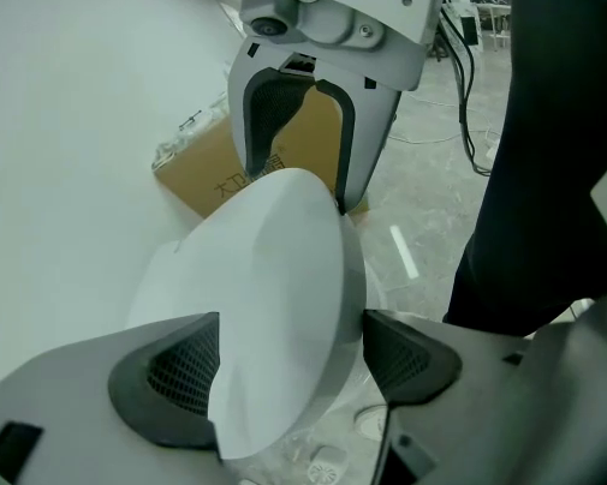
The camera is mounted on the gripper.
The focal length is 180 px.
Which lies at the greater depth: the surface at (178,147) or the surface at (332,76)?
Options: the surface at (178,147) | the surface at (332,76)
the surface at (178,147)

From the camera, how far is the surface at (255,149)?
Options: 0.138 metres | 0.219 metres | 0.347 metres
0.138 metres

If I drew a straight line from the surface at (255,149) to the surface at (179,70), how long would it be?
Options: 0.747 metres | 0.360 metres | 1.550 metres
1.550 metres

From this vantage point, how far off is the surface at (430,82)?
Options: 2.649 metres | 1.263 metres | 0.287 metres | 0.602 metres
1.263 metres

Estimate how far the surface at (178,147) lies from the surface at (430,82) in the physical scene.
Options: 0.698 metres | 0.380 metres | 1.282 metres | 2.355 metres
2.355 metres

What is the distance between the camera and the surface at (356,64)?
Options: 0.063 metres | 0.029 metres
0.063 metres

